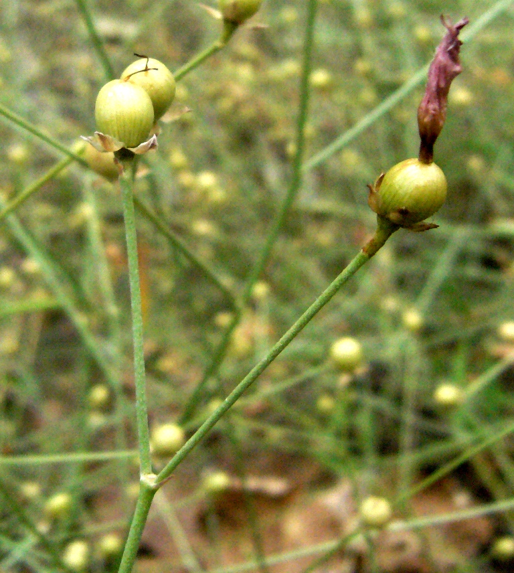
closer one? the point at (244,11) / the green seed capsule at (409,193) the green seed capsule at (409,193)
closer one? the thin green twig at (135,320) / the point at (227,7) the thin green twig at (135,320)
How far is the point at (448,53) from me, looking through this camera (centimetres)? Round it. approximately 9 centimetres
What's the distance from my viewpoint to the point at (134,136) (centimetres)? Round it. approximately 10 centimetres
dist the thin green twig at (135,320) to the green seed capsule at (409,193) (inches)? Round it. approximately 1 inch
